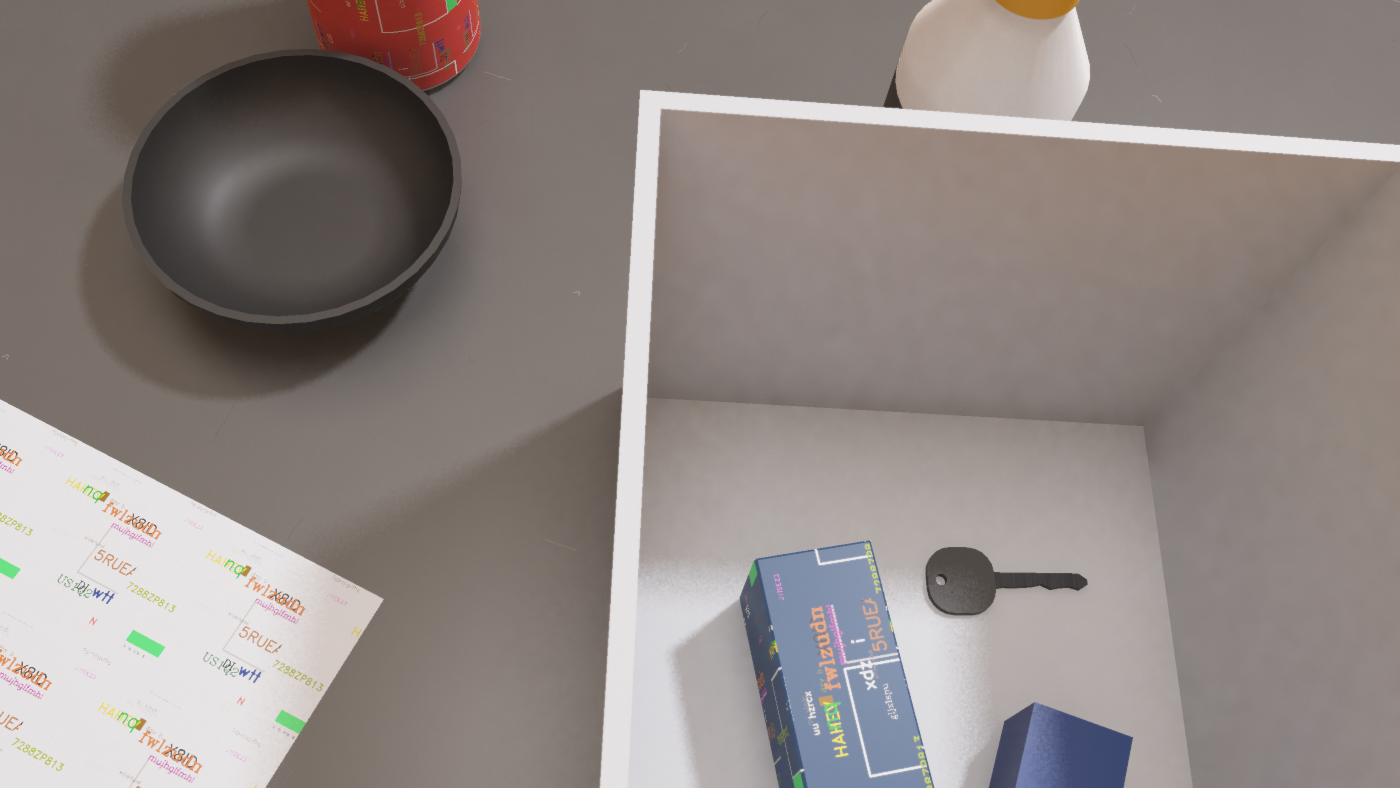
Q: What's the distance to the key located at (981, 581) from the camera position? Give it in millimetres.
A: About 435 mm.
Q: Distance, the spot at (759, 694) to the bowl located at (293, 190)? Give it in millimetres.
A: Somewhere around 259 mm.
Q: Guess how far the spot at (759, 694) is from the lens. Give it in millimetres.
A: 415 mm, roughly.
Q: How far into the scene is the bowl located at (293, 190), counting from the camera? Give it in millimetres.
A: 482 mm.
